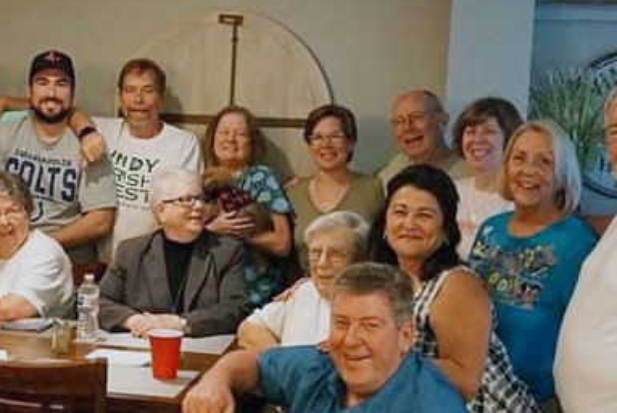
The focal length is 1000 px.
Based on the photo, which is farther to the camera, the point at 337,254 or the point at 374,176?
the point at 374,176

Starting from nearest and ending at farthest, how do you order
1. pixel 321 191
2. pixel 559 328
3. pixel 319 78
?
pixel 559 328 < pixel 321 191 < pixel 319 78

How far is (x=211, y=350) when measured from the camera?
9.57ft

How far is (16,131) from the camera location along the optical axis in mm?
4054

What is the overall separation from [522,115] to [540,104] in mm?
101

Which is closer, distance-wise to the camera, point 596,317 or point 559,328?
point 596,317

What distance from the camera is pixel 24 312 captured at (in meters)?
3.08

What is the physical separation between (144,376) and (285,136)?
2.30 m

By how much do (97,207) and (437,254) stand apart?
1.88m

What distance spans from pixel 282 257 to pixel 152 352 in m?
1.21

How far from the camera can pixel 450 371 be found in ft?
7.47

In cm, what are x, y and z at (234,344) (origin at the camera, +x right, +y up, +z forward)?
(-22, -41, 298)

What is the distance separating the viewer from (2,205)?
3127 mm

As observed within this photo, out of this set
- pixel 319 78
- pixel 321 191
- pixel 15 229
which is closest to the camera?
pixel 15 229

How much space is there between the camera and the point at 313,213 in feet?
12.6

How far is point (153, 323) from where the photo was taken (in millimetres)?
3053

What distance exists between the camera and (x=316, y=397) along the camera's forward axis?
7.06ft

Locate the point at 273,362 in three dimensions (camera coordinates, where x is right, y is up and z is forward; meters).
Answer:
(-0.08, -0.36, 2.35)

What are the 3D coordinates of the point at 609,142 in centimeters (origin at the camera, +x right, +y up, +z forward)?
(63, 13, 228)

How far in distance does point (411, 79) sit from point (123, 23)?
1.37 metres

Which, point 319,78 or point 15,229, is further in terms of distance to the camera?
point 319,78

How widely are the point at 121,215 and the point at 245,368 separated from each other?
174cm

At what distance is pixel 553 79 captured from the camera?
4.43 meters
